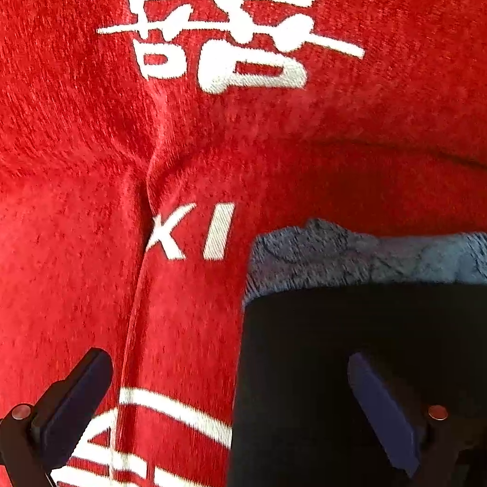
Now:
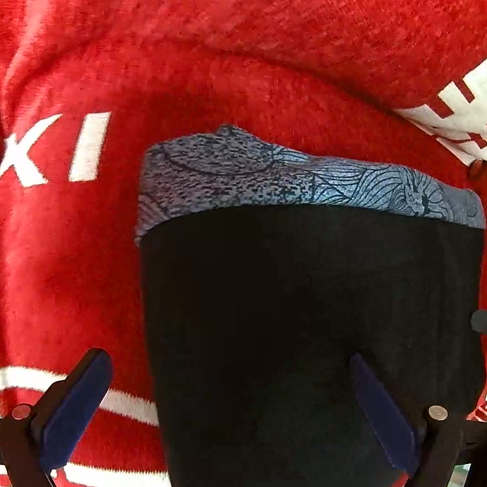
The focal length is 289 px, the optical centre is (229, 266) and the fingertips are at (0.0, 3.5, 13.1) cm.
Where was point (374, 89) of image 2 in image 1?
[461, 154]
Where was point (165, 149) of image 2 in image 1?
[265, 241]
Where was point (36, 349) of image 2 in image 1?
[161, 379]
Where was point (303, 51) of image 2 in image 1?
[385, 133]
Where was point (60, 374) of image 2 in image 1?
[175, 400]
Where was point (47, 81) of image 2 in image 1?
[183, 175]
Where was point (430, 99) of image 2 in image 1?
out of view
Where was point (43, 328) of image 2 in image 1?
[169, 364]
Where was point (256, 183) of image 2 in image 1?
[323, 269]
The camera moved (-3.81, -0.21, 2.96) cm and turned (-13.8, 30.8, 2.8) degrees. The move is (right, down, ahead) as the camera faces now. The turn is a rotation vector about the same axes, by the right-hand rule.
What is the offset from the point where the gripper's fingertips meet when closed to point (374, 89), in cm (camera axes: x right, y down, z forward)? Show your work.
Match in image 1: (461, 154)
Lens distortion: too large to triangulate
Estimated depth ≈ 18.6 cm
Right of the camera ≈ 12.1 cm
Down from the camera ≈ -14.8 cm
From the fingertips = (right, down, depth) − fingertips = (12.1, -14.8, 18.6) − (0.0, 3.5, 13.1) = (12.1, -18.3, 5.5) cm
Between the fingers? no
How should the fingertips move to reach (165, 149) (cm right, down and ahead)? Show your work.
Match in image 1: (265, 241)
Lens distortion: too large to triangulate
Estimated depth ≈ 11.8 cm
Right of the camera ≈ -2.8 cm
Down from the camera ≈ -5.2 cm
From the fingertips = (right, down, depth) − fingertips = (-2.8, -5.2, 11.8) − (0.0, 3.5, 13.1) = (-2.8, -8.7, -1.3) cm
Between the fingers? no
